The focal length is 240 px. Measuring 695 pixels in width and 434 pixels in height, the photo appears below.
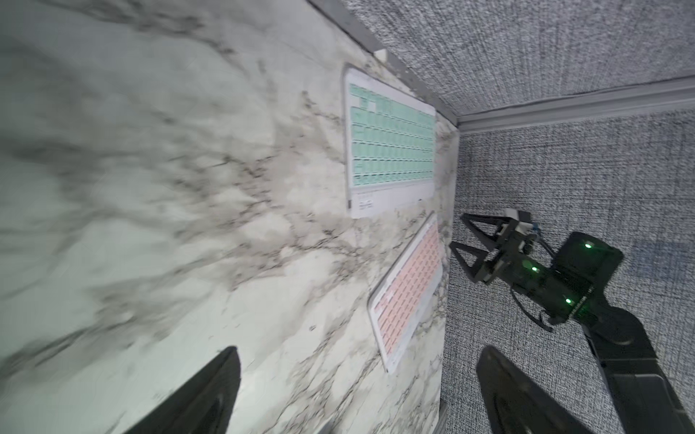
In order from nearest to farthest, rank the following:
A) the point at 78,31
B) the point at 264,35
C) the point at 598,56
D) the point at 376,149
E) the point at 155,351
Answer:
1. the point at 78,31
2. the point at 155,351
3. the point at 264,35
4. the point at 376,149
5. the point at 598,56

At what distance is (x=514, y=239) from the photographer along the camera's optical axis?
379 millimetres

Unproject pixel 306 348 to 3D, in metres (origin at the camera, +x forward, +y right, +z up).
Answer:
(0.241, -0.049, -0.118)

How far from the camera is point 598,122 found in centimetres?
47.6

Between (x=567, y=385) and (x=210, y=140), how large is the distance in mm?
774

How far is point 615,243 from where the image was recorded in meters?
0.474

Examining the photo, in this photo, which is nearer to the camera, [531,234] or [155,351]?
[155,351]

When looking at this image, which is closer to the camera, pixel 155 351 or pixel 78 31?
pixel 78 31

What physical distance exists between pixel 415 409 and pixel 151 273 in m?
0.552

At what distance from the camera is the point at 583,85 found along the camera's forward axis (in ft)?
1.385

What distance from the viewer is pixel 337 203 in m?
0.258

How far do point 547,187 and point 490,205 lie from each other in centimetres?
11.6

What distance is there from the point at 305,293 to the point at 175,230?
0.400ft

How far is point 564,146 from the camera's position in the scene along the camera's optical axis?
51.0cm

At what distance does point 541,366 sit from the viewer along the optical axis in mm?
556

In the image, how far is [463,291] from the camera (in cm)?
64.8

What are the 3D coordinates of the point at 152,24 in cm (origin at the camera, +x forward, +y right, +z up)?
(13.1, -10.9, 9.9)

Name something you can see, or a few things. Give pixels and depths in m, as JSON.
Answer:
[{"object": "pink keypad", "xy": [410, 289], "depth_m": 0.421}, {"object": "mint keypad", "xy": [391, 150], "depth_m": 0.326}]
